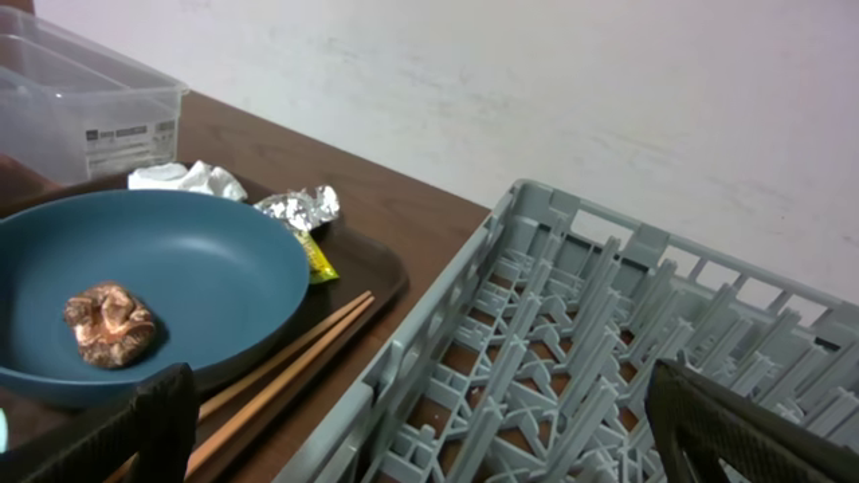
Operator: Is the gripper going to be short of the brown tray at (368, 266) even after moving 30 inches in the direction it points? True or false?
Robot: False.
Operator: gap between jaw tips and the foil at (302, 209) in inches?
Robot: Approx. 14.5 inches.
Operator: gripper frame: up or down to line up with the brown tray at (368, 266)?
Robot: Down.
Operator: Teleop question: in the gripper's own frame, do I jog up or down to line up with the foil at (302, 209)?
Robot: Down.
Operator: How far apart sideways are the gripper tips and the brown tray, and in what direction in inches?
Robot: 2.3 inches to the left.
